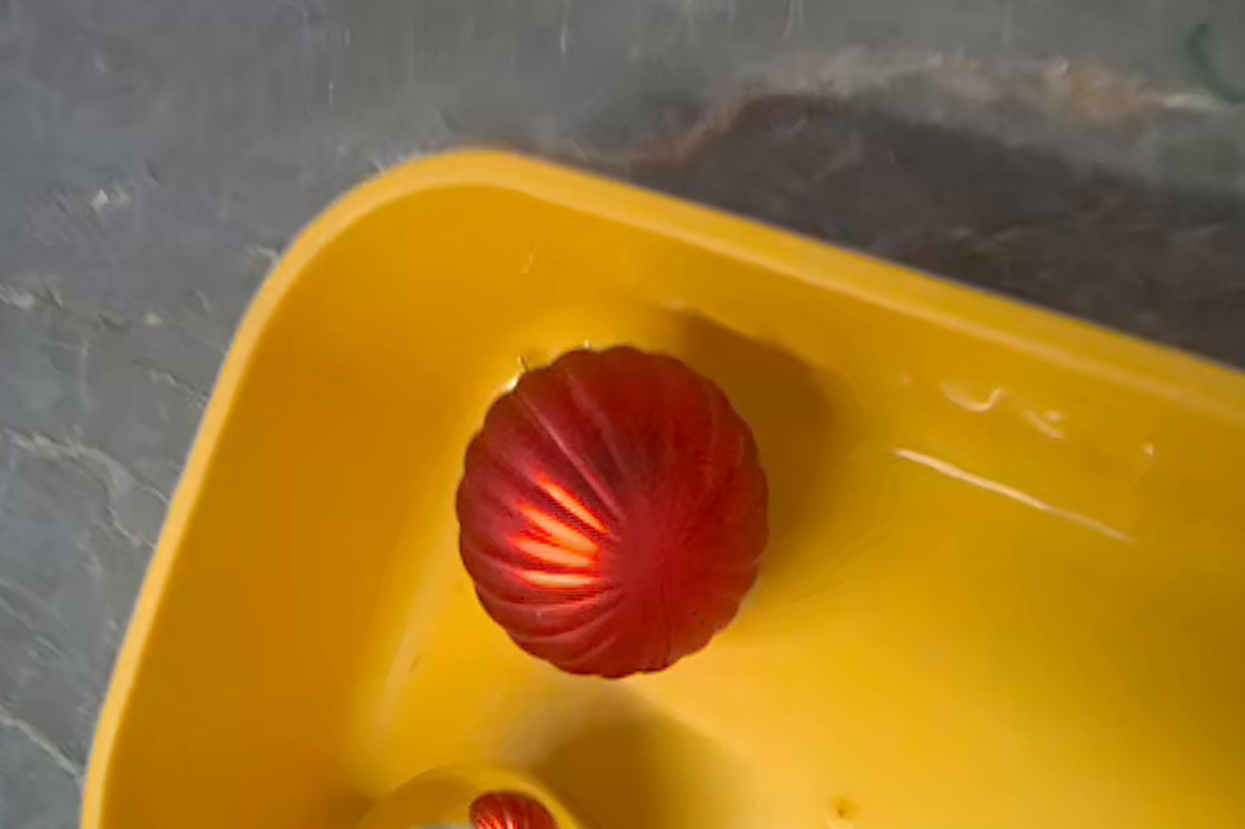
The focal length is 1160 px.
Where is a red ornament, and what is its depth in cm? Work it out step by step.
Position in the image: (611, 495)
Edges: (457, 511), (766, 511)
Size in the image = 766 - 457 = 309 px
Physical size ≈ 5.5 cm
Depth = focal length · physical size / size in the image = 1160 · 5.5 / 309 = 20.6 cm
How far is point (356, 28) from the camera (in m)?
0.307
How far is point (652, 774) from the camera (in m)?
0.241
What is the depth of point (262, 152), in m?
0.316
